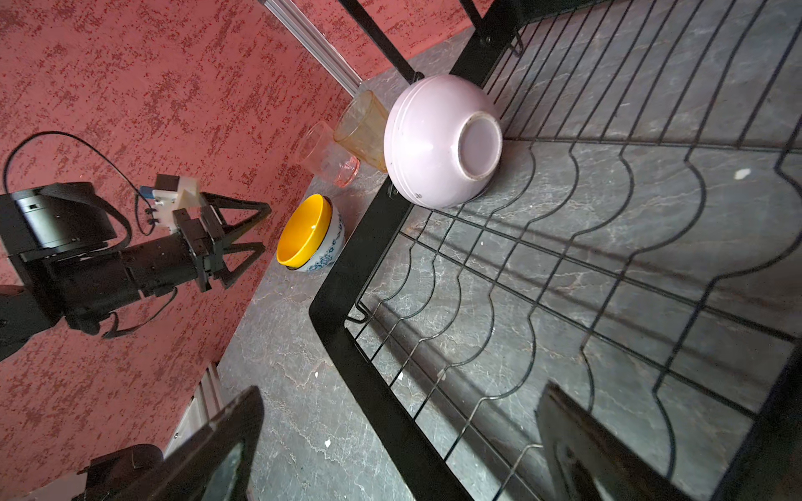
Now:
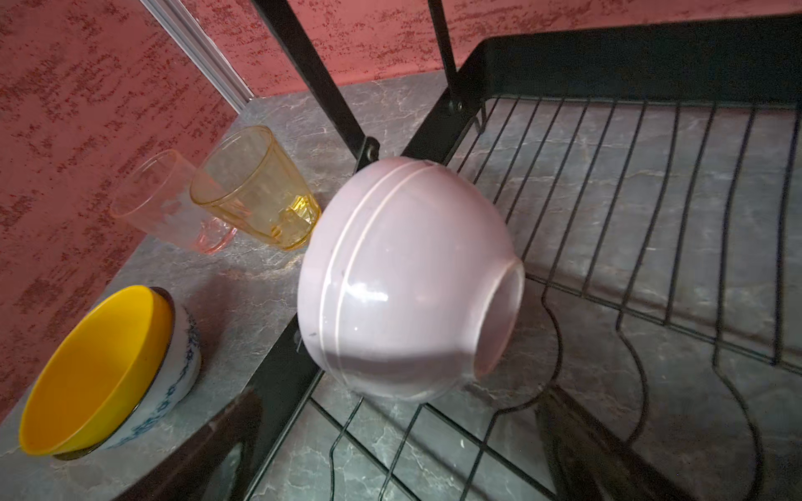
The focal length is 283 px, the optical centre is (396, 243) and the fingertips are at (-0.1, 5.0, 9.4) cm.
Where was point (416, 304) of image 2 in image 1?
[426, 137]
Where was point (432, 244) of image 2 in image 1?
[435, 109]
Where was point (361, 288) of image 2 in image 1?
[404, 141]
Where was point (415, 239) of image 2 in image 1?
[426, 109]
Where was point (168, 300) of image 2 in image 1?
[329, 202]
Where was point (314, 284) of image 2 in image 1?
[388, 147]
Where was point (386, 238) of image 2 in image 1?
[413, 114]
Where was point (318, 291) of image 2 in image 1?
[390, 149]
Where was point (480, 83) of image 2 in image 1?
[507, 17]
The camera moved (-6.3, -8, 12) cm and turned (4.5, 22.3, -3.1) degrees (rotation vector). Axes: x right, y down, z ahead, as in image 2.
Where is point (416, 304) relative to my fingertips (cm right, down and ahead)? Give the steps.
In image 1: (426, 137)
Lens distortion: small, but non-square pixels can throw off triangulation
Depth ≈ 9.4 cm
Right of the camera = (x - centre x) * depth / focal length = (416 - 396) * 9.4 / 283 = 0.7 cm
Down from the camera = (y - centre y) * depth / focal length = (304 - 243) * 9.4 / 283 = 2.0 cm
Offset = (right, down, depth) - fingertips = (0.7, 2.0, 9.4) - (-0.1, 5.0, 9.4) = (0.8, -3.0, 0.0) cm
Between the fingers? no
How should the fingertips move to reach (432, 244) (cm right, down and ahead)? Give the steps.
In image 1: (435, 109)
Lens distortion: small, but non-square pixels can throw off triangulation
Depth ≈ 9.8 cm
Right of the camera = (x - centre x) * depth / focal length = (432 - 396) * 9.8 / 283 = 1.2 cm
Down from the camera = (y - centre y) * depth / focal length = (244 - 243) * 9.8 / 283 = 0.0 cm
Offset = (right, down, depth) - fingertips = (1.2, 0.0, 9.8) - (-0.1, 5.0, 9.4) = (1.3, -5.0, 0.4) cm
Between the fingers? no
